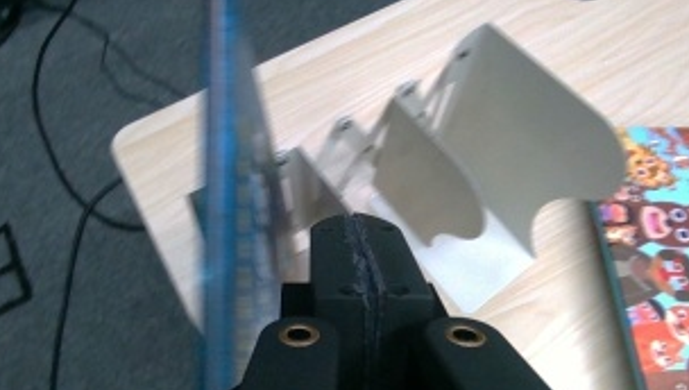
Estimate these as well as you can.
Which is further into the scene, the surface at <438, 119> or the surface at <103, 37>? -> the surface at <103, 37>
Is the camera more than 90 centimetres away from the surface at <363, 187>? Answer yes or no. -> no
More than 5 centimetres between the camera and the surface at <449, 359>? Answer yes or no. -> yes
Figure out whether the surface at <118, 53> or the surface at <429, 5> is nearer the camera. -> the surface at <429, 5>
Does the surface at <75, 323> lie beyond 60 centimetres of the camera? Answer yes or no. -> yes
